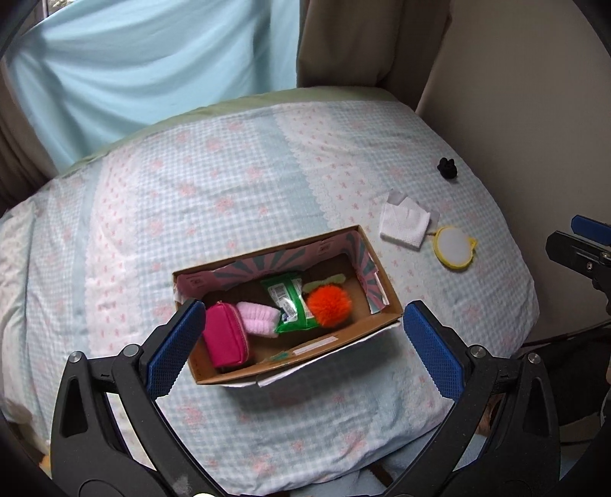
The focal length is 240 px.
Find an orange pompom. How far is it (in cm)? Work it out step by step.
Pixel: (329, 302)
Endpoints: (314, 315), (347, 293)
Size in the image = sqrt((347 - 314)**2 + (315 - 293)**2) = 40 px
Actual size ~ 6.6 cm
Depth = focal length * actual size / size in the image = 240 * 6.6 / 40 = 39.6 cm
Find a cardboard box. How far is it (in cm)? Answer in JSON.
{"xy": [344, 250], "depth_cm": 45.0}
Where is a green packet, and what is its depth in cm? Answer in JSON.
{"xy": [283, 289], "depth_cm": 39.4}
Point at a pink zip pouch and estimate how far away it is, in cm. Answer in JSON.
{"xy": [223, 335], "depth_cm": 32.1}
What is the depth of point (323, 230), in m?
0.492
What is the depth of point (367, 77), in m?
0.776
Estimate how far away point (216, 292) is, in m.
0.401
